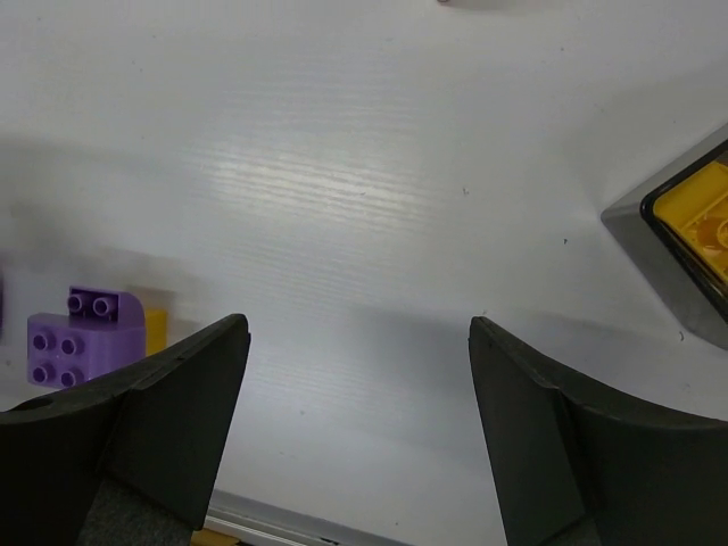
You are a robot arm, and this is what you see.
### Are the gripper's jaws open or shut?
open, apart

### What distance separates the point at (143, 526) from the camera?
The estimated depth of the point at (143, 526) from the camera is 8.6 cm.

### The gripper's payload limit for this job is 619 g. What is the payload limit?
The payload limit is 619 g.

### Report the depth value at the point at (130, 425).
The picture puts the point at (130, 425) at a depth of 8.0 cm.

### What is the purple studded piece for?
building toy structures

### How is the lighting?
The lighting is rather dim, with soft shadows and a faint sheen on the white surface.

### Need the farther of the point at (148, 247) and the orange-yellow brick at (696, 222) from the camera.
Seen from the camera, of the point at (148, 247) and the orange-yellow brick at (696, 222) the further one is the point at (148, 247).

